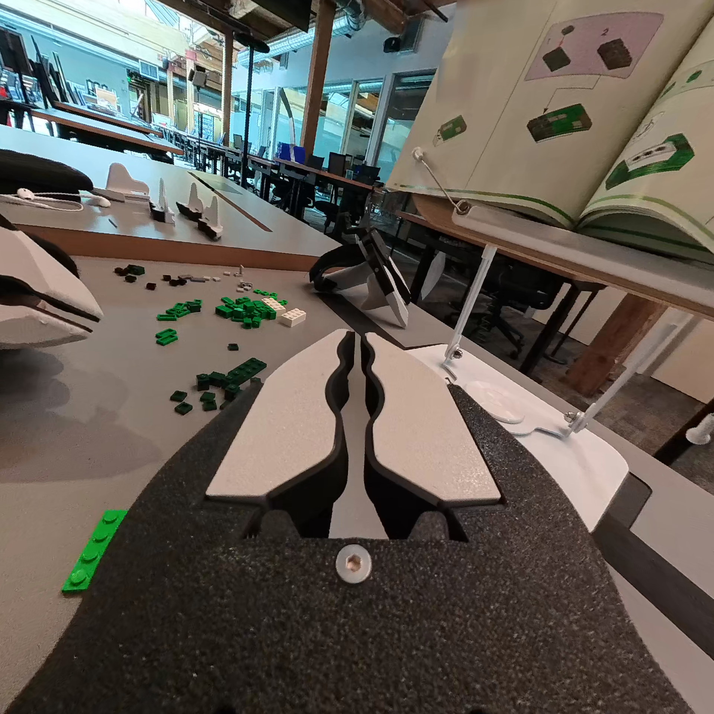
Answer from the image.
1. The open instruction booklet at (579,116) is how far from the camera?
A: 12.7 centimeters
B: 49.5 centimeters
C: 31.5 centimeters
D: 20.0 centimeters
D
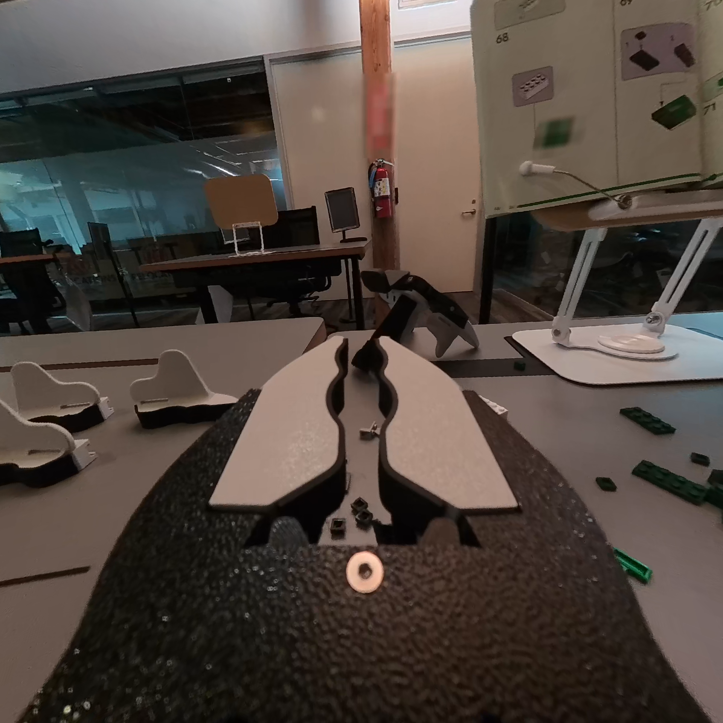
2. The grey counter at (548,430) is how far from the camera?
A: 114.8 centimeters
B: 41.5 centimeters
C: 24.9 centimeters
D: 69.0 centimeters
C
